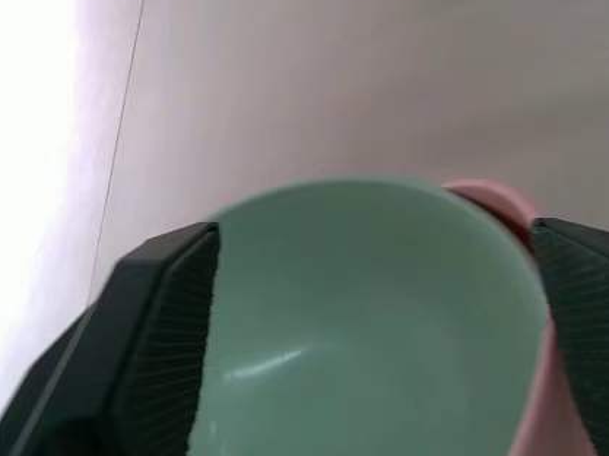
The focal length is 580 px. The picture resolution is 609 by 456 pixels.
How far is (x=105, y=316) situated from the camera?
6.9 cm

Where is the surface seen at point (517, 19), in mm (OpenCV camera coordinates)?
(88, -86, 230)

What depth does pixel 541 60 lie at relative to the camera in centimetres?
21.6

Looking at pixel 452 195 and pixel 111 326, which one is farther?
pixel 452 195

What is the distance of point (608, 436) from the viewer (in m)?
0.077

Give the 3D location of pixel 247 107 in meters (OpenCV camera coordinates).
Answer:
(-0.031, -0.066, 0.315)

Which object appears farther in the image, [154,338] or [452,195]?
[452,195]

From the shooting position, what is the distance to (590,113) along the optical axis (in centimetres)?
19.5

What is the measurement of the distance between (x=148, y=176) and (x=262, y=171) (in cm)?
9.4

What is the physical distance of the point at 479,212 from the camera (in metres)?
0.144

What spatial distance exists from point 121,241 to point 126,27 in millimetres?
213

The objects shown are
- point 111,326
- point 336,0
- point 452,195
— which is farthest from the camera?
point 336,0

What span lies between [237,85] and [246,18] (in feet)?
0.178

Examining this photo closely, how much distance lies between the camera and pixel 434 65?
24.8cm

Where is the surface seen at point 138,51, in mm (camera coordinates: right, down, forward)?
(-124, -132, 426)

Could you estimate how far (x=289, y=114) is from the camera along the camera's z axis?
0.956 ft

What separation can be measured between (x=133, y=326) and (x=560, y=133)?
17.6 cm

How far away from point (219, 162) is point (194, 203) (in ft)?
0.084

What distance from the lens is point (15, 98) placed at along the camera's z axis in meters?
0.524

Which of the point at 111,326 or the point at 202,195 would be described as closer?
the point at 111,326

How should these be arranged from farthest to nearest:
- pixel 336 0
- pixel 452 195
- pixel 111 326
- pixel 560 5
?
pixel 336 0, pixel 560 5, pixel 452 195, pixel 111 326

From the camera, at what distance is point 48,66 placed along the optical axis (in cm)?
51.4

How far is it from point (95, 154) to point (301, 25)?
0.570 feet
